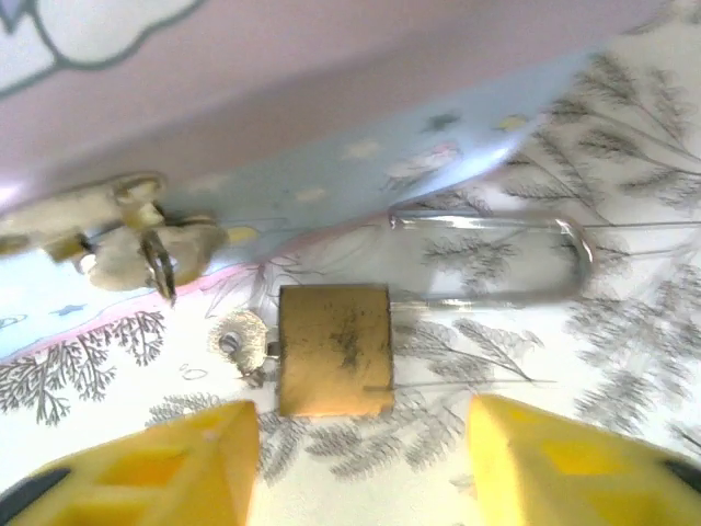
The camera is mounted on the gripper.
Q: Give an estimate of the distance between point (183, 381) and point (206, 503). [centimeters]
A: Just about 4.5 cm.
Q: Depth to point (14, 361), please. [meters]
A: Point (14, 361) sits about 0.108 m away.
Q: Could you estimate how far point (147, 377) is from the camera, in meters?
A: I'd say 0.107 m.
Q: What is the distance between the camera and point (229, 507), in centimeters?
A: 7.7 cm, roughly.
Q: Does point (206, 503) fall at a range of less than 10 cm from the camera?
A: yep
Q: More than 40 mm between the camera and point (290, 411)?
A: yep
